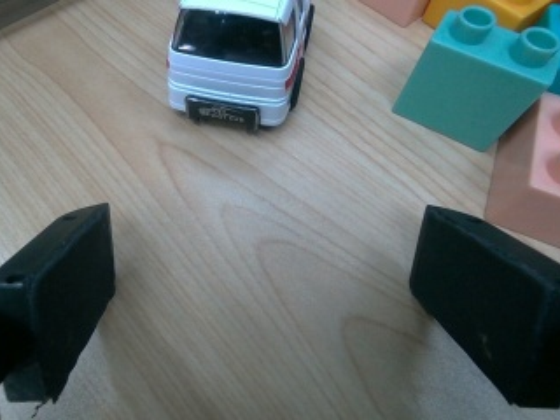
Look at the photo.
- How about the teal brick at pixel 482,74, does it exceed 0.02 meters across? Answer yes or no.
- Yes
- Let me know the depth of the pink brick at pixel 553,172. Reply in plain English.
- The pink brick at pixel 553,172 sits about 0.094 meters away.
